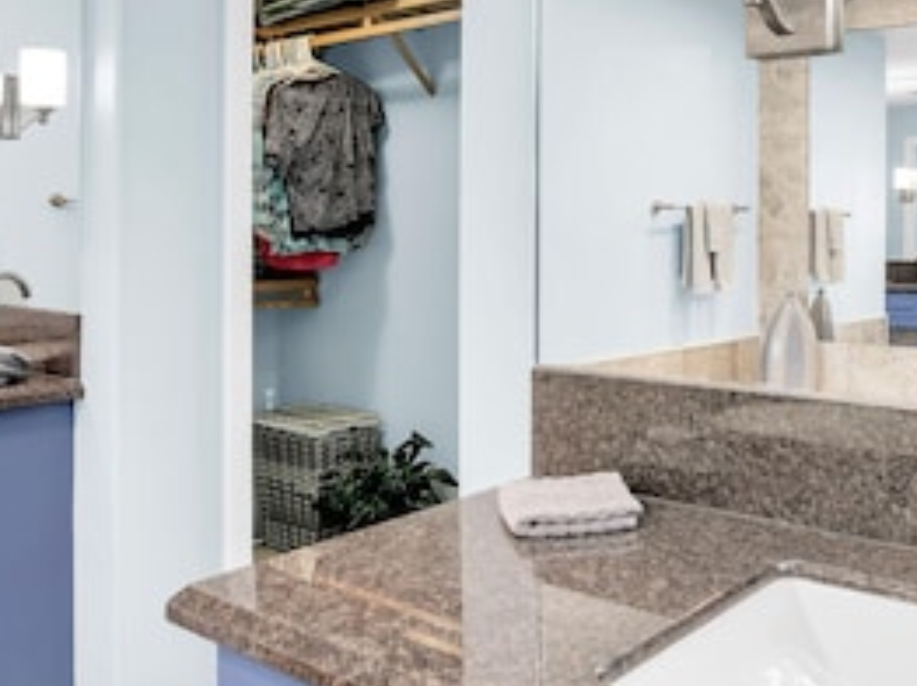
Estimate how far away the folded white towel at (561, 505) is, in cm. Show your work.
Edge pixels: (498, 513), (639, 499)
Physical size ≈ 16.6 cm
Size in pixels = sqrt((639 - 498)^2 + (513 - 499)^2) = 142 px
Focal length ≈ 1040 px
Distance from the camera = focal length * physical size / size in pixels = 1040 * 16.6 / 142 = 121.6 cm
